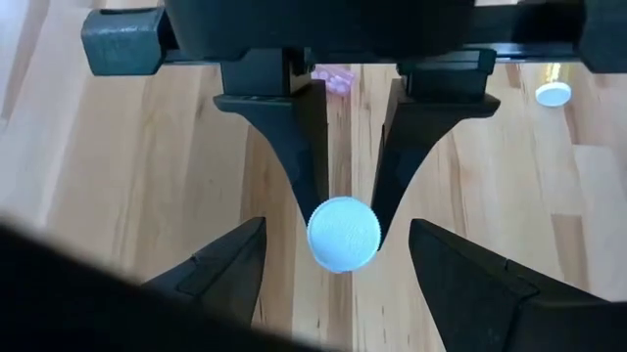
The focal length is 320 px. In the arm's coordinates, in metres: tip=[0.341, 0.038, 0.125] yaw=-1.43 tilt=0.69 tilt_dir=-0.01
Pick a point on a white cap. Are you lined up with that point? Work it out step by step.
White cap: at (343, 235)
Spot straight below the gripper: (345, 233)
Error right in the image ≈ -0.001 m
Error up in the image ≈ -0.001 m
Image right, in the arm's axes = (cos(yaw), sin(yaw)) = (cos(-1.43), sin(-1.43)) = (0.140, -0.990)
Image up, in the arm's axes = (-sin(yaw), cos(yaw)) = (0.990, 0.140)
Move = error right × image right + error up × image up = -0.001 × (0.140, -0.990) + (-0.001) × (0.990, 0.140) = (-0.001, 0.001) m
Target = tip + move = (0.341, 0.038) + (-0.001, 0.001) = (0.340, 0.039) m
Distance to move = √((-0.001)² + 0.001²) = 0.001 m
Lined up (within 0.02 m)? 0.001 < 0.02, so yes
